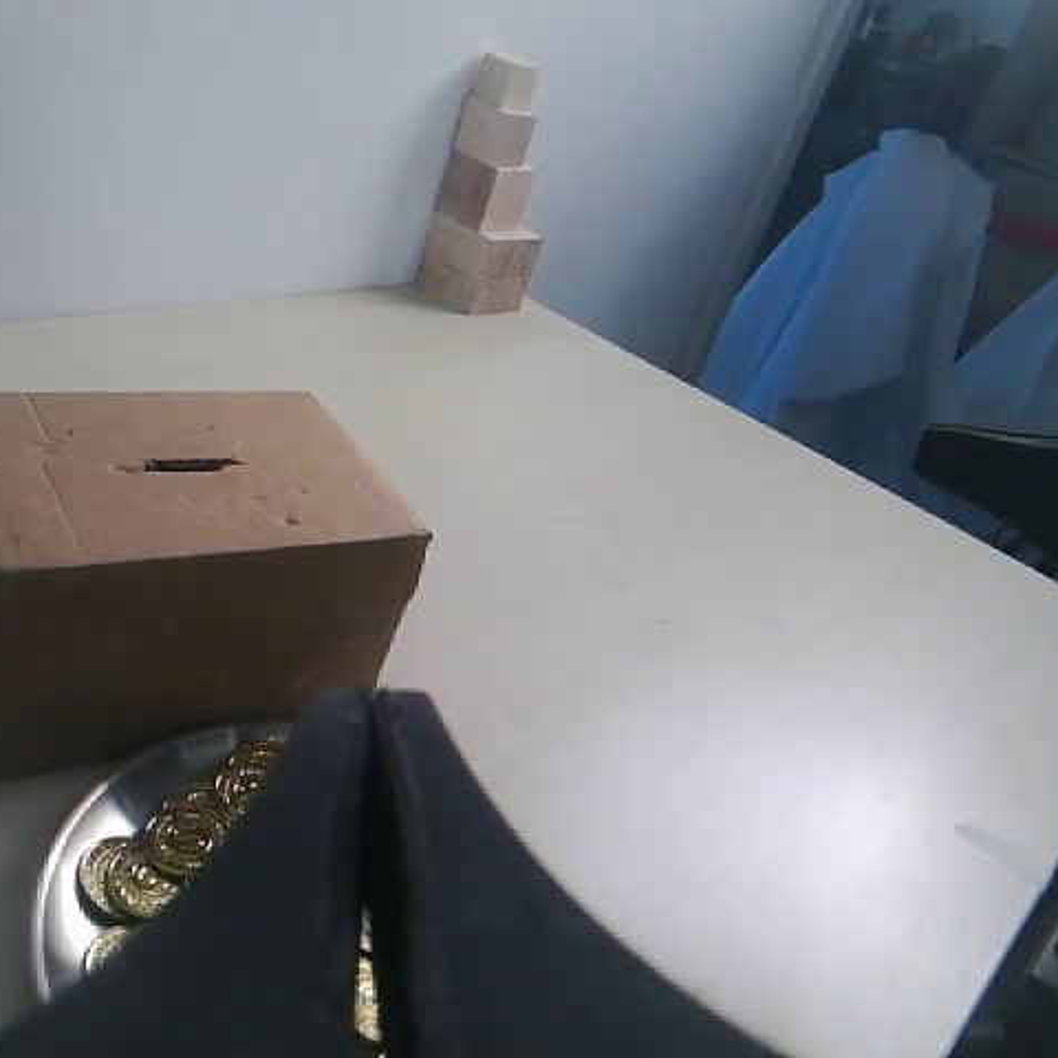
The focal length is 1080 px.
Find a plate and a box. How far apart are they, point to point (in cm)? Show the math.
Plate: at (60, 880), depth: about 38.5 cm
Box: at (142, 563), depth: about 40.4 cm
Offset in the image plane: about 11.3 cm
Depth offset = 40.4 - 38.5 = 1.9 cm
Total distance = sqrt(offset in the image plane^2 + depth offset^2) = sqrt(11.3^2 + 1.9^2) = 11.5 cm
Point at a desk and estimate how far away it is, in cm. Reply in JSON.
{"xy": [660, 620], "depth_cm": 65.3}
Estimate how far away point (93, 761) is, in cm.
44.9
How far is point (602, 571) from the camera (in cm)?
68.8
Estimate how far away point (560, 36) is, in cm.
105.0
